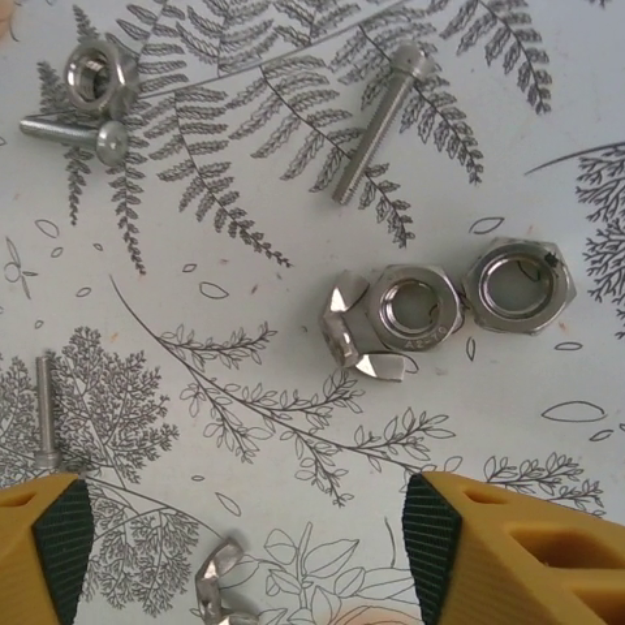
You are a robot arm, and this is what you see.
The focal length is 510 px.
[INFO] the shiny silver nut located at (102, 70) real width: 21 millimeters
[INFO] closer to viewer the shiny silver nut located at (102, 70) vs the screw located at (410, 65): the screw
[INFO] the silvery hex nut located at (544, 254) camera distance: 98 millimeters
